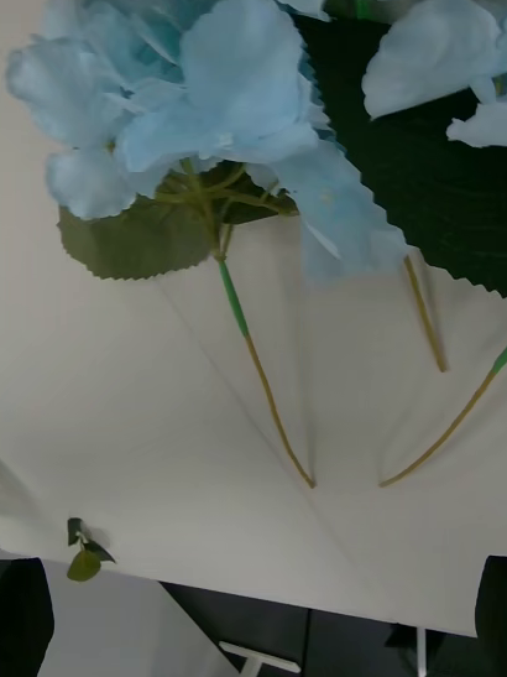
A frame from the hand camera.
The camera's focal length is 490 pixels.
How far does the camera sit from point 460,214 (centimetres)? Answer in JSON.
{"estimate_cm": 13.8}
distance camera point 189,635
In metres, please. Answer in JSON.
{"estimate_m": 2.846}
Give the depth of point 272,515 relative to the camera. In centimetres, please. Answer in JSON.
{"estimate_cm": 40.3}
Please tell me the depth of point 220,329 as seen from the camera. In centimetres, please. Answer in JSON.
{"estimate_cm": 30.3}
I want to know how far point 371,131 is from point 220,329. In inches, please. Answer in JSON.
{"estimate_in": 7.4}
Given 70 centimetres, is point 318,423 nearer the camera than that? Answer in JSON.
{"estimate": true}
